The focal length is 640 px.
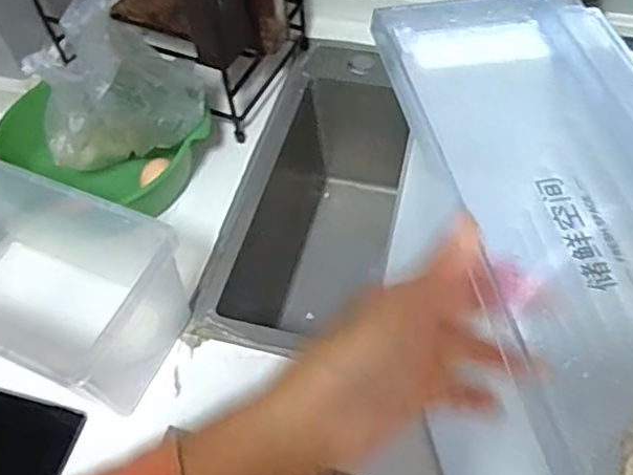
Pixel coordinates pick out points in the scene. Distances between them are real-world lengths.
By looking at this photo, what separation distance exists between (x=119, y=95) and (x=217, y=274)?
21.7 cm

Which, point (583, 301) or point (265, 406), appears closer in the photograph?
point (265, 406)

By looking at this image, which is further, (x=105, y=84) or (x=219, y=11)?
(x=219, y=11)

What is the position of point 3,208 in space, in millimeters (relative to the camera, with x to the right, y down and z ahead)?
(-348, -33, 720)

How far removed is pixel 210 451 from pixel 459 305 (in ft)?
0.46

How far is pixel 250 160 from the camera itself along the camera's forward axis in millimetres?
788

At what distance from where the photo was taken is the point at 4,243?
2.373 ft

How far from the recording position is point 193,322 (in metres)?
0.67

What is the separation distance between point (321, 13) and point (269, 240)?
13.90 inches

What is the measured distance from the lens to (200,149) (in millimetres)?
794

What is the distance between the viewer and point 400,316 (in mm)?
282

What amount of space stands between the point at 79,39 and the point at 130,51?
7.2cm

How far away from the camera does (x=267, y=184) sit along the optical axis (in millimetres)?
767

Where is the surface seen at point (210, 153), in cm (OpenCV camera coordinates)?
(-13.2, -10.5, 79.7)

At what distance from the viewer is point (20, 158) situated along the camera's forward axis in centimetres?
77.1

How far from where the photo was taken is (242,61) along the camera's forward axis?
2.788 ft

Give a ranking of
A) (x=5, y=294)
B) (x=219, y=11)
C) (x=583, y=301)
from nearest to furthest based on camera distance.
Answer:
(x=583, y=301)
(x=219, y=11)
(x=5, y=294)

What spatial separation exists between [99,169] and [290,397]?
0.58 m

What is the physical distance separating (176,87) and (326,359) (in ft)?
1.56

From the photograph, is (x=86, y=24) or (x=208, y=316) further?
(x=208, y=316)

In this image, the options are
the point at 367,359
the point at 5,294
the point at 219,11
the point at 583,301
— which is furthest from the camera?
the point at 5,294

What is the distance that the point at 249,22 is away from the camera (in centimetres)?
70.9

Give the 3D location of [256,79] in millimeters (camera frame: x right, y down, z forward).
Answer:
(-80, -210, 843)
